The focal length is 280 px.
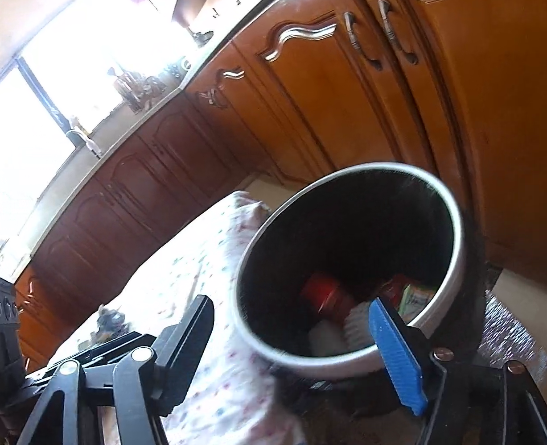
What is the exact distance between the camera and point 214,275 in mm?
329

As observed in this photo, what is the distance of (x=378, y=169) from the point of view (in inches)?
9.76

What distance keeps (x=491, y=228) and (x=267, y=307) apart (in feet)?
1.613

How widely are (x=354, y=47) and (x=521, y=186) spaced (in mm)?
364

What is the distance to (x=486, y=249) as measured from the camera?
1.594 ft

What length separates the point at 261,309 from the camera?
0.240 meters

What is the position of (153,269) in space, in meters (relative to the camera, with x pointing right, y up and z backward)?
(-0.221, -0.086, -0.467)

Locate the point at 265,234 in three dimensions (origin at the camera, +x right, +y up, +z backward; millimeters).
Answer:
(-9, -12, -285)

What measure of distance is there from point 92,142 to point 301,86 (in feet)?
5.467

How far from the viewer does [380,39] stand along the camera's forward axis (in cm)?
33.1

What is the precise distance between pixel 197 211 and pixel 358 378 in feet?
5.248

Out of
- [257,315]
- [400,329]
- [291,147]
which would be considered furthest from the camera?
[291,147]

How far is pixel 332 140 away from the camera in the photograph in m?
0.698

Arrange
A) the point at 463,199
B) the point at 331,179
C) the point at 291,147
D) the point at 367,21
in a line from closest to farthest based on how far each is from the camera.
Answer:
the point at 331,179, the point at 367,21, the point at 463,199, the point at 291,147

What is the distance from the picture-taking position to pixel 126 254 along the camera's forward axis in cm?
151.3

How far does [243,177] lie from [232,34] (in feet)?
3.749

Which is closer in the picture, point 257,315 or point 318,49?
point 257,315

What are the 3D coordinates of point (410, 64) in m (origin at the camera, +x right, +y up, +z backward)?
(0.205, 0.243, -0.331)

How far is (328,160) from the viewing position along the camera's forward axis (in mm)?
801

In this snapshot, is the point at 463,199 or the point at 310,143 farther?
the point at 310,143

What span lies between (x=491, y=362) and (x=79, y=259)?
187.4 cm

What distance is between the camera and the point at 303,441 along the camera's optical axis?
6.24 inches

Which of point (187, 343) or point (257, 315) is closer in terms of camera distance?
point (187, 343)
